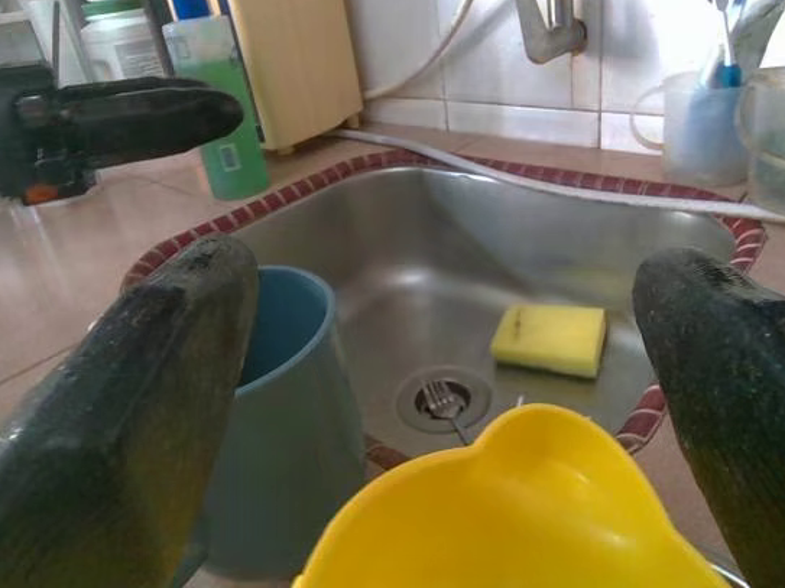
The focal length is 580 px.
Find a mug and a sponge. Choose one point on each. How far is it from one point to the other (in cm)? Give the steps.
Mug: at (701, 148), depth ≈ 44.9 cm
Sponge: at (541, 335), depth ≈ 53.6 cm
Offset in the image plane ≈ 19.2 cm
Depth offset = 53.6 - 44.9 = 8.7 cm
Distance = √(offset in the image plane² + depth offset²) = √(19.2² + 8.7²) = 21.1 cm
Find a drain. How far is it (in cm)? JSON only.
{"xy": [473, 393], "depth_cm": 52.7}
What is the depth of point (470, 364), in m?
0.560
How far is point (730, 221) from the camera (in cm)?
41.3
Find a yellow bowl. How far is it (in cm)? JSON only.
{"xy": [544, 504], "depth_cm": 15.3}
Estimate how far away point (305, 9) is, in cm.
64.9
